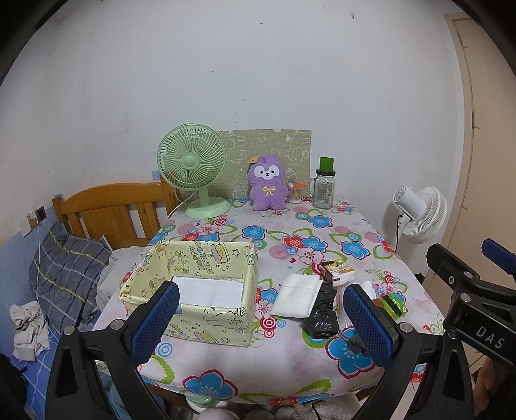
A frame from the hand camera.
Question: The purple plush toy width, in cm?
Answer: Approximately 13 cm.

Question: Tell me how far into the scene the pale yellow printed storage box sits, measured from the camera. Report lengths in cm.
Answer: Approximately 36 cm.

